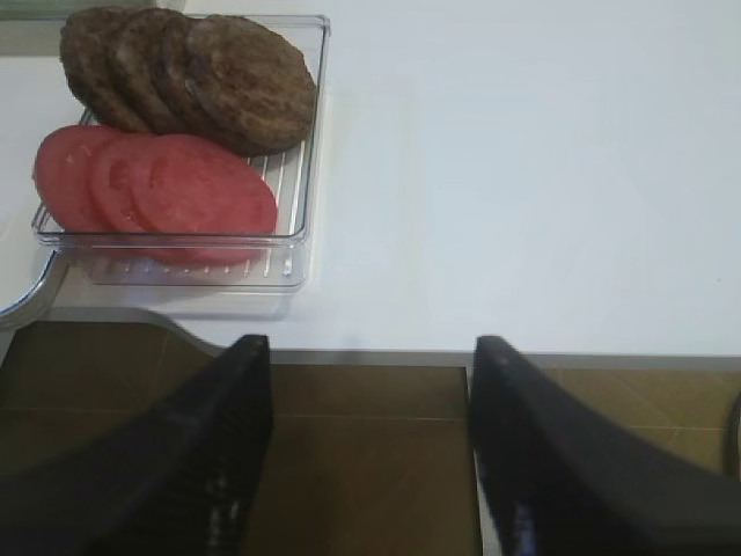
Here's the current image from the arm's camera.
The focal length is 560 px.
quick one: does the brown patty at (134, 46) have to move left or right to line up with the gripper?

right

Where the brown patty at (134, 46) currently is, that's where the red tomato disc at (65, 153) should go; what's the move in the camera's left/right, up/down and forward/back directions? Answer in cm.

1.8 cm to the right, 6.9 cm up, 4.0 cm forward

